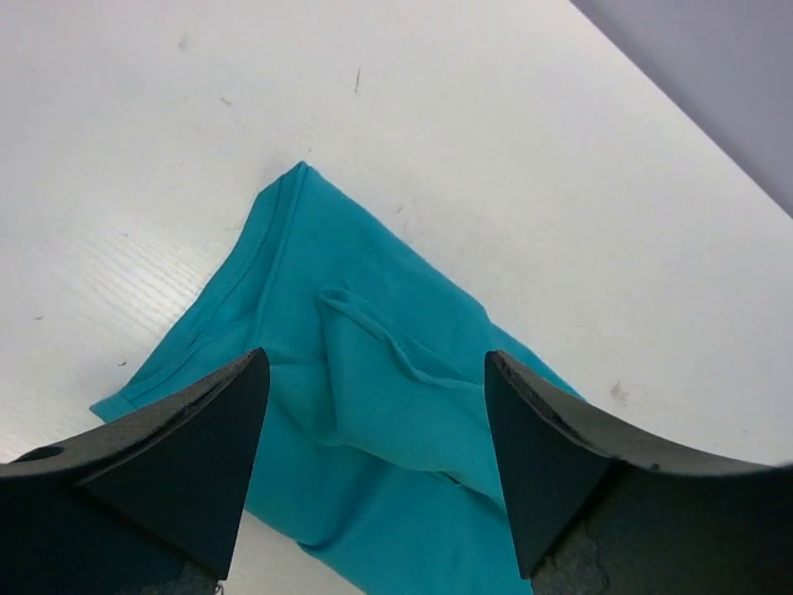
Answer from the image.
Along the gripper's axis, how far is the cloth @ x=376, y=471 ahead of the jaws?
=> 0.019 meters
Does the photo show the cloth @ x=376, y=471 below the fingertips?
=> yes
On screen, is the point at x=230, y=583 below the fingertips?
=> yes
